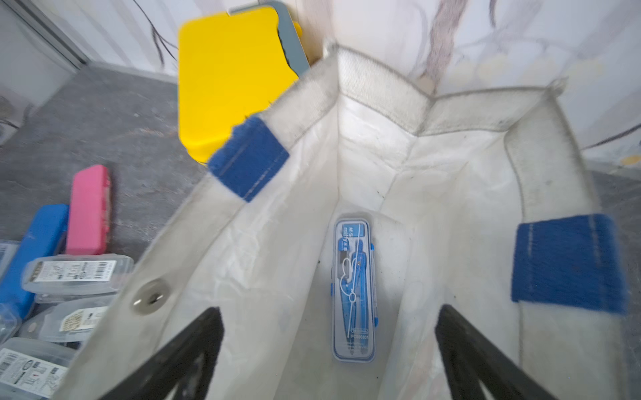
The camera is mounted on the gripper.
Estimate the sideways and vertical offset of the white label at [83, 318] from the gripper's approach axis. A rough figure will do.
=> 29 centimeters left; 16 centimeters down.
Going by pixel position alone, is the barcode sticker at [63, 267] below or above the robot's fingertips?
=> Above.
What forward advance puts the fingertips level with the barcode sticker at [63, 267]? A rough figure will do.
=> About 17 centimeters.
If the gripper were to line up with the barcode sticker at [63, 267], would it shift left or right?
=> Left.
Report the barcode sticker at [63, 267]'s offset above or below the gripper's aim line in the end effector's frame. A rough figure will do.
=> 13 centimeters down.
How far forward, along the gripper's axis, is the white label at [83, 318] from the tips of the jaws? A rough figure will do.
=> About 11 centimeters.
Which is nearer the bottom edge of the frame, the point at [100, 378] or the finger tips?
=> The point at [100, 378].
